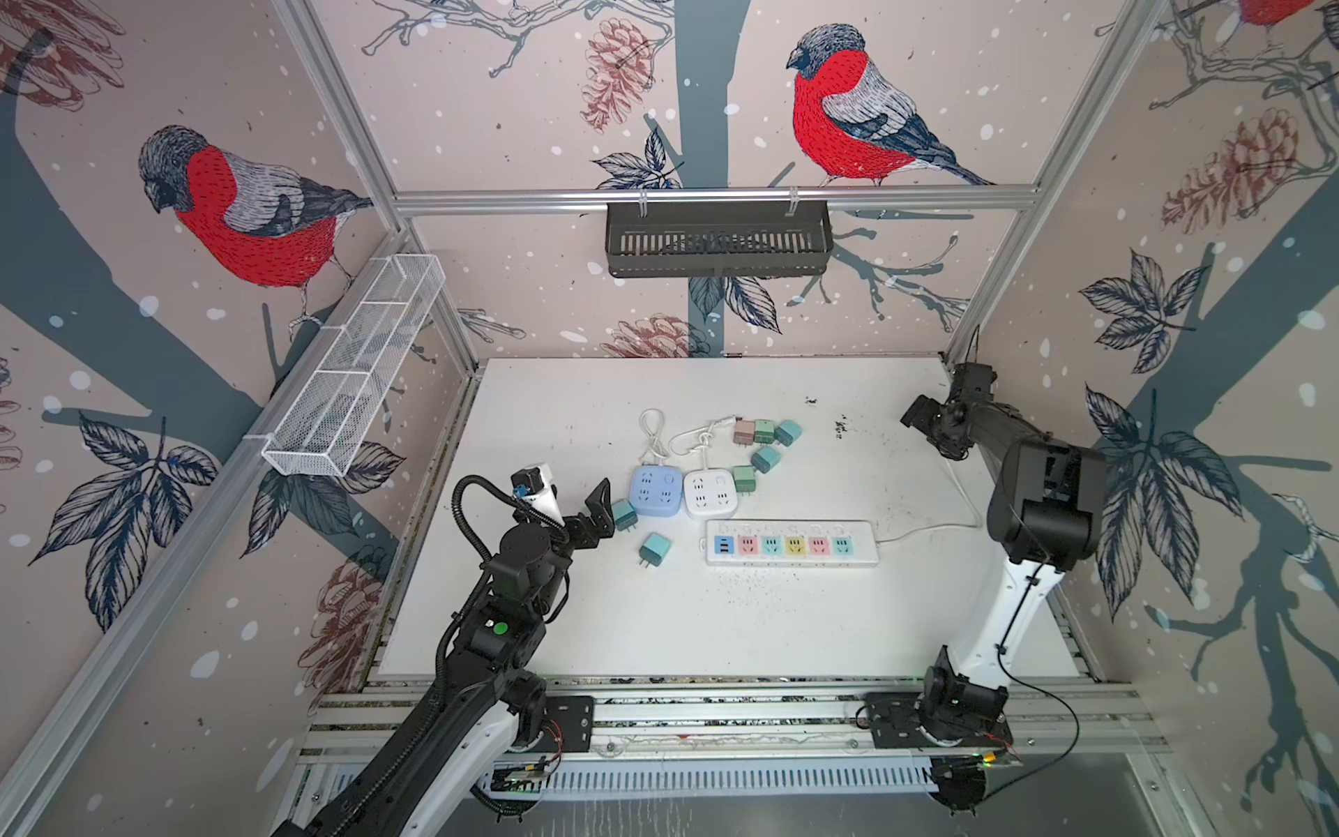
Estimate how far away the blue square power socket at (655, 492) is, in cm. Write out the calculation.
Physical span ≈ 10.7 cm
Edges: (655, 464), (655, 519)
Apparent span = 519 - 464 = 55 px
Focal length ≈ 510 px
Depth = focal length · physical span / apparent span = 510 · 10.7 / 55 = 99.2 cm
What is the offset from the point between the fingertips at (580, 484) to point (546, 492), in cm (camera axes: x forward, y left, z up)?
-10.9, 2.3, 0.7
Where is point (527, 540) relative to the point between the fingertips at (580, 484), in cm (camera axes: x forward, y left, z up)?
-19.7, 2.2, -3.5
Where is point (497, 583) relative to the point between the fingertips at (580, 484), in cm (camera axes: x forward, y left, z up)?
-20.7, 5.3, -8.1
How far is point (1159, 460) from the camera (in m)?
0.70
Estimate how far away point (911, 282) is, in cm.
111.9
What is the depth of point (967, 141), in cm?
89.0
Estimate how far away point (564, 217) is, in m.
1.00
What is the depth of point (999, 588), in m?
0.60
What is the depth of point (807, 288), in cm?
113.8
